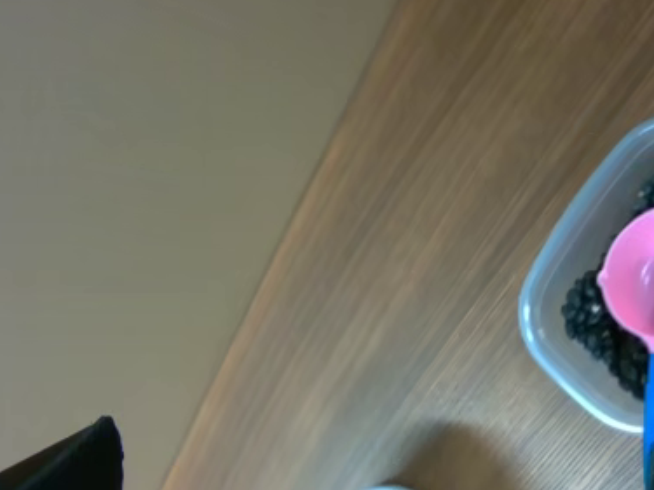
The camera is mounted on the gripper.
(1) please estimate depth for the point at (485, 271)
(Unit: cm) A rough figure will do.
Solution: 43 centimetres
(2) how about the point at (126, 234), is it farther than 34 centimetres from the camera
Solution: yes
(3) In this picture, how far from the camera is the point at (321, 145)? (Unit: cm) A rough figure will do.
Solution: 58 centimetres
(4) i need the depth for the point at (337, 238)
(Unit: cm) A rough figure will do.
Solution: 56 centimetres
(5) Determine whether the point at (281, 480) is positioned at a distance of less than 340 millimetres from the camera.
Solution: no
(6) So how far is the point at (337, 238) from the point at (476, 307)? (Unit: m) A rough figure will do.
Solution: 0.18 metres
